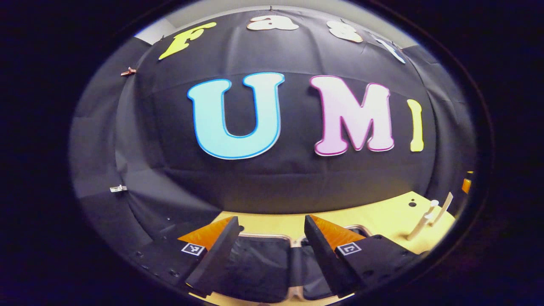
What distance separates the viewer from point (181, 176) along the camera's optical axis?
49.8cm

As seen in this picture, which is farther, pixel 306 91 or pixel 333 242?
pixel 306 91

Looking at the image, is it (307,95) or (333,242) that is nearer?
(333,242)

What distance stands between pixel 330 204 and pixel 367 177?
7.90 inches

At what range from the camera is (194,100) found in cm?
38.5

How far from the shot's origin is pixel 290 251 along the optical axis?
0.28 m

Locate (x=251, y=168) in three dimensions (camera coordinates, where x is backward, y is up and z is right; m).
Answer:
(-0.452, -0.047, -0.067)

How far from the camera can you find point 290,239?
33.5 centimetres

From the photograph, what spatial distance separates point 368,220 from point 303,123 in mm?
526

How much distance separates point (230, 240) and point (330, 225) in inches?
3.73

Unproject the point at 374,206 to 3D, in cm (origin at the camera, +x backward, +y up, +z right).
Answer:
(-48.0, -28.0, 50.1)

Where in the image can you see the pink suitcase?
(259,263)

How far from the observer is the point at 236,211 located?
59.3cm

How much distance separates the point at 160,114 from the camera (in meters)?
0.41

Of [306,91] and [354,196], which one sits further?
[354,196]

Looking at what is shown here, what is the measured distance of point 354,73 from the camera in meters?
0.35

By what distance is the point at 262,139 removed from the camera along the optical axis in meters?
0.41

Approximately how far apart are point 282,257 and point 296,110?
490 millimetres
